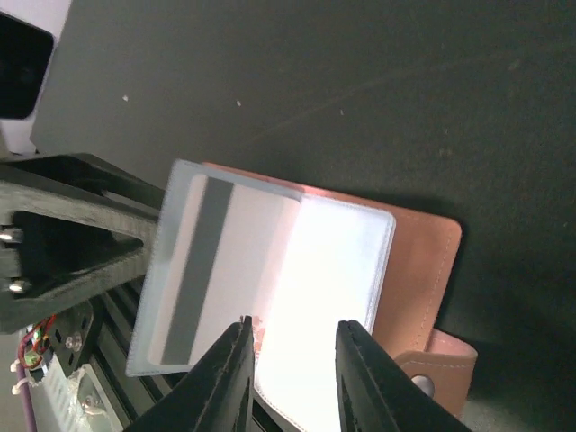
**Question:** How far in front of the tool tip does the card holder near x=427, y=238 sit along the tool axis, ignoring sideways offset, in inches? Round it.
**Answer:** About 2 inches.

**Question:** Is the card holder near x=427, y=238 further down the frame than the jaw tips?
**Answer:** No.

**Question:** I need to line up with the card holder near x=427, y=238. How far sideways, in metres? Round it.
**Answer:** 0.05 metres to the right.

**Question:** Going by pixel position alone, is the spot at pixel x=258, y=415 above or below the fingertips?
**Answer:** Below.

